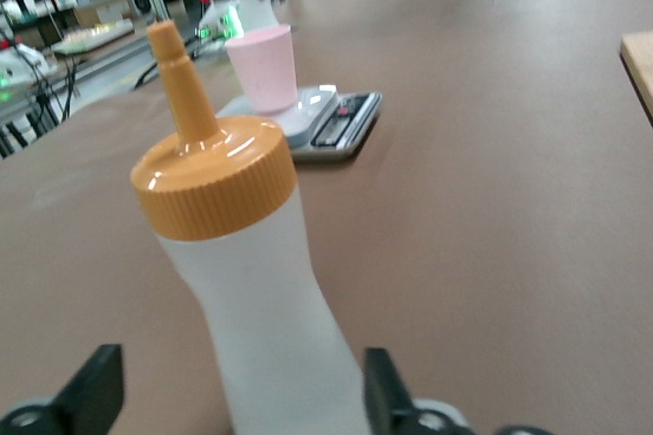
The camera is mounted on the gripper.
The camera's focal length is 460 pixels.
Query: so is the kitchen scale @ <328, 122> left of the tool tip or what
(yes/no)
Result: no
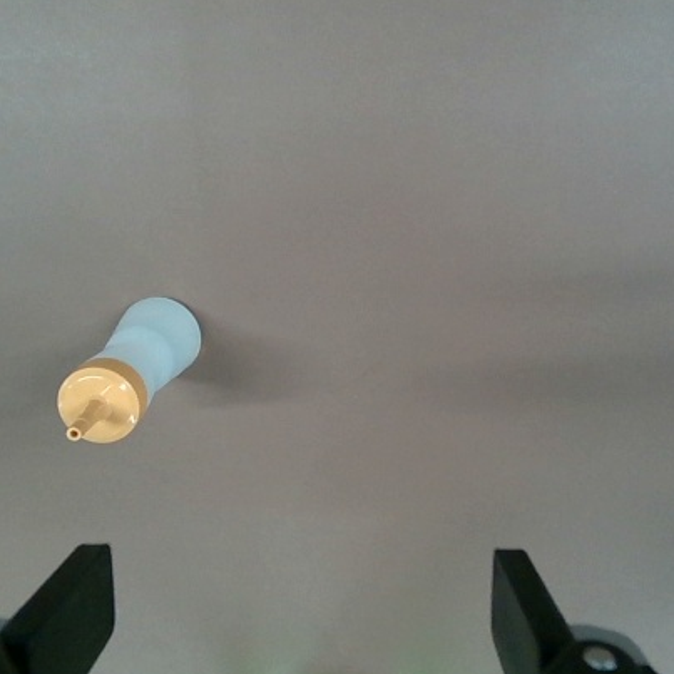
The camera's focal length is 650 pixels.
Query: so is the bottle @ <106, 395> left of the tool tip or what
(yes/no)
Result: yes
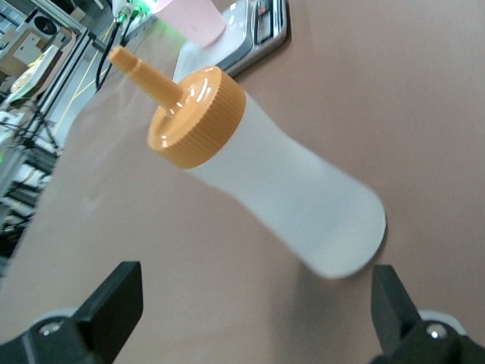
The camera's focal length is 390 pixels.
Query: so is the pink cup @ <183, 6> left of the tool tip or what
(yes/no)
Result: yes
